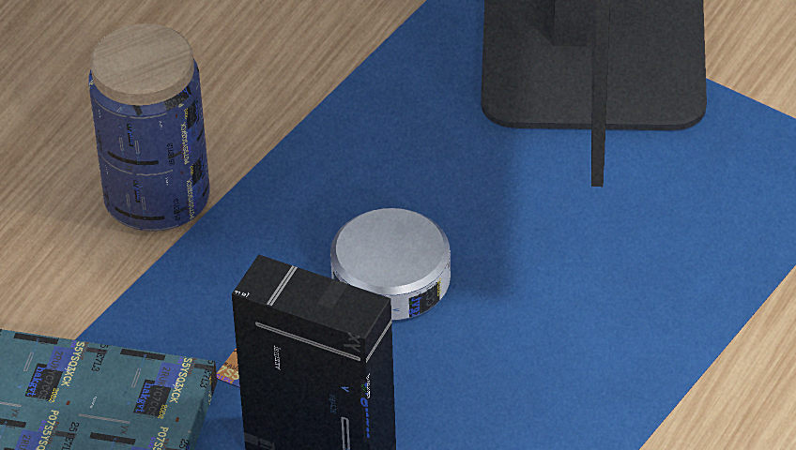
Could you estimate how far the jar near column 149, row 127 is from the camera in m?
approx. 2.23 m
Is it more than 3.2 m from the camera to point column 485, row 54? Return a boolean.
false
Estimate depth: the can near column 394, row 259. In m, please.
approx. 2.24 m
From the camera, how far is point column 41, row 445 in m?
approx. 2.14 m
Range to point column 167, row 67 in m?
approx. 2.22 m
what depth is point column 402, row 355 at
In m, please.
approx. 2.22 m
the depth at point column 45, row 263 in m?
approx. 2.29 m
